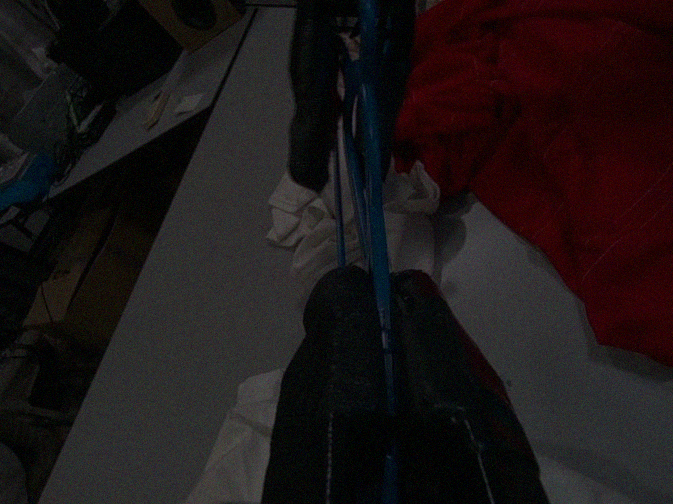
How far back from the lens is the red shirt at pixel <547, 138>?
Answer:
Approx. 318 millimeters.
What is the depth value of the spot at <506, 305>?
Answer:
Approx. 300 millimeters.
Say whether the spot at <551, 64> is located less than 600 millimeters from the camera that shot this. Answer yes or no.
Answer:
Yes.
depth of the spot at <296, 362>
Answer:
Approx. 66 millimeters.
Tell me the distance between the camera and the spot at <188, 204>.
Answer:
Approx. 690 millimeters.
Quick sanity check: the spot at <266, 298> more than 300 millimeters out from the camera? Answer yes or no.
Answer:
Yes.
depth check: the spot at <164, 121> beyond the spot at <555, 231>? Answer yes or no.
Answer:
Yes.
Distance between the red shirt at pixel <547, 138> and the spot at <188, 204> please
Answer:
Approx. 544 millimeters.
